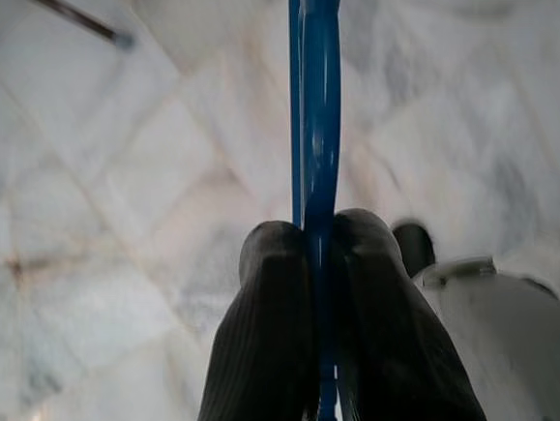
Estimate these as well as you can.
The depth of point column 387, row 200 is 60.8cm.
Seen from the camera, point column 315, row 260 lies at a depth of 8.5cm.
Of point column 202, row 331 and point column 433, row 184, nearest the camera position is point column 433, row 184.
Of the two, point column 1, row 128 and point column 296, row 230, the one nearest the camera is point column 296, row 230.
From where the picture was taken, point column 29, row 147 is about 79.0cm away.
The estimated distance from point column 202, row 331 to point column 1, row 128 is 59.8cm.
The distance of point column 315, row 260 from point column 296, row 230 is about 0.8cm.
